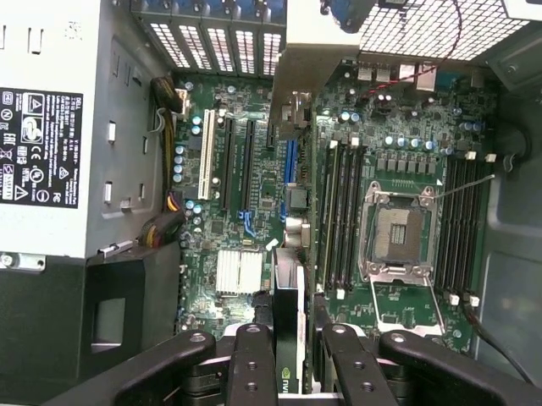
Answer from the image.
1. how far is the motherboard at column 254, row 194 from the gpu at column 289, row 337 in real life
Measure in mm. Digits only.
222
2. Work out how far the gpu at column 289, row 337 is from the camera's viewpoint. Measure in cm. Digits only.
12.1
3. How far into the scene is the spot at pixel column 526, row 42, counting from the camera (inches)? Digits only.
9.7
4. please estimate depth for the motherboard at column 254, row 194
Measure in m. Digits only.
0.333
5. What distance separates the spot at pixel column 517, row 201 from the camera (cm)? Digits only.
30.6
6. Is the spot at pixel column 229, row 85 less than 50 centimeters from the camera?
yep
